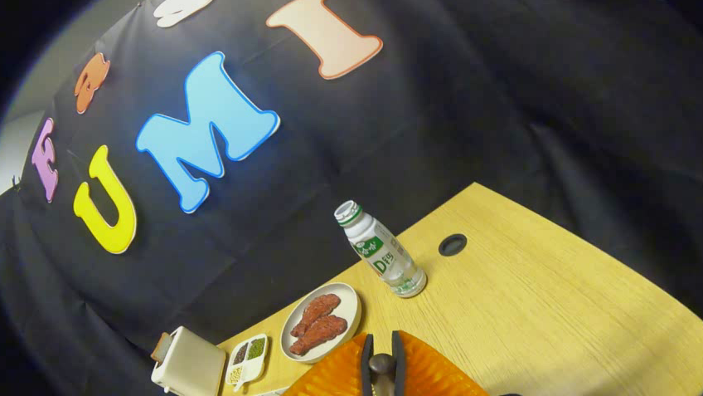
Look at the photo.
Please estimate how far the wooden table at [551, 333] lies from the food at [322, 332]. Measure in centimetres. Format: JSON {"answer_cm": 37.1}
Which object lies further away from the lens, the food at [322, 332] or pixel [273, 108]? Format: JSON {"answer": "pixel [273, 108]"}
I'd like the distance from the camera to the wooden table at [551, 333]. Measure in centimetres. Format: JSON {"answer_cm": 18.8}
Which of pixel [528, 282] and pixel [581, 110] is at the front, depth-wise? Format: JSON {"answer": "pixel [528, 282]"}
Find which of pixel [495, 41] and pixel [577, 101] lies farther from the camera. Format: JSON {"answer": "pixel [495, 41]"}
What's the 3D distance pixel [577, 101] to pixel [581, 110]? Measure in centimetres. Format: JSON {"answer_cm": 2.3}
